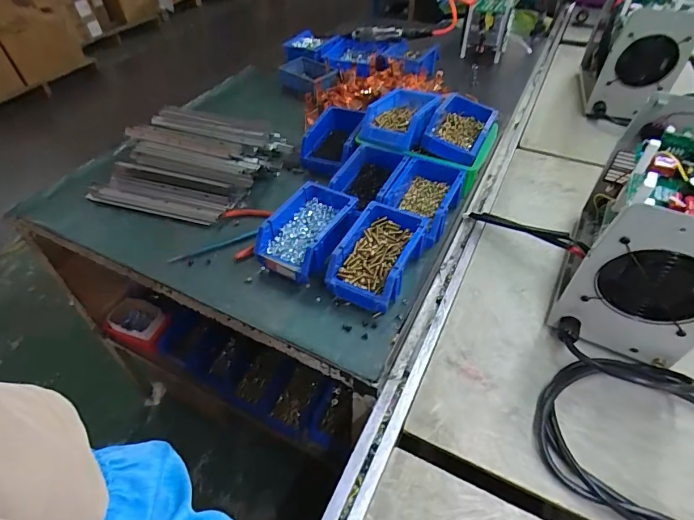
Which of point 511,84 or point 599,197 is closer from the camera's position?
point 599,197

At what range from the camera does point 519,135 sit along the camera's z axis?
94.9 cm

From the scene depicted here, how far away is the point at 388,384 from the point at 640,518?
294 millimetres

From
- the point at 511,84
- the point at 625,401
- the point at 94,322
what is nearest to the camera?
the point at 625,401

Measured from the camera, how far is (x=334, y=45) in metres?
1.12

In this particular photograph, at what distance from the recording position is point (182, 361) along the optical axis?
0.99 meters

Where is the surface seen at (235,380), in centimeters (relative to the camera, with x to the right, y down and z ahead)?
(-27.0, 29.3, 97.4)

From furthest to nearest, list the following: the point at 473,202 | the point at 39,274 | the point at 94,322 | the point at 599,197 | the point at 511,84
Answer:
the point at 39,274 > the point at 511,84 > the point at 94,322 > the point at 473,202 > the point at 599,197

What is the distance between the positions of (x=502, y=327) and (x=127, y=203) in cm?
71.3

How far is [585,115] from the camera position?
984 millimetres

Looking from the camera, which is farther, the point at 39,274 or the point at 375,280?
the point at 39,274

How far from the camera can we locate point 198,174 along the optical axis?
0.78 meters

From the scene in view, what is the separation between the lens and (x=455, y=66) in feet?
3.99

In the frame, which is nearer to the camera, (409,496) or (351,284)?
(409,496)

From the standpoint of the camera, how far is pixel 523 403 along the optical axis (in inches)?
19.97

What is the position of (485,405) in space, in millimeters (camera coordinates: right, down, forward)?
(176, 186, 513)

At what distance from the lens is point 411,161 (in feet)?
2.35

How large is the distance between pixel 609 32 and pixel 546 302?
30.24 inches

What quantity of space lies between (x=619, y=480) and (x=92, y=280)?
37.87 inches

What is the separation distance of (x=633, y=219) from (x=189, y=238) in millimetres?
636

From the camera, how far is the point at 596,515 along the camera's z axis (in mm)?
423

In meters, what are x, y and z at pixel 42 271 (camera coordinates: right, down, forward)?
(-1.308, 0.047, 1.725)

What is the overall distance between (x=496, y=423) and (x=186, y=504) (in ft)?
1.22
